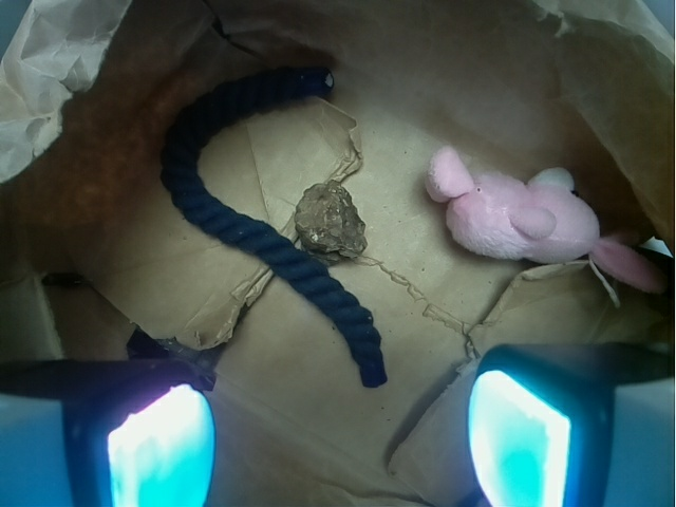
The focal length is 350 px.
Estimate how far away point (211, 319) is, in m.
0.181
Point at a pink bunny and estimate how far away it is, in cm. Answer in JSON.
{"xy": [517, 217], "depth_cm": 13.3}
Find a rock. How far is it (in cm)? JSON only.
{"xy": [330, 220], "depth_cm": 15.5}
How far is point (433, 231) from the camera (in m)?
0.168
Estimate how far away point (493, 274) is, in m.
0.164
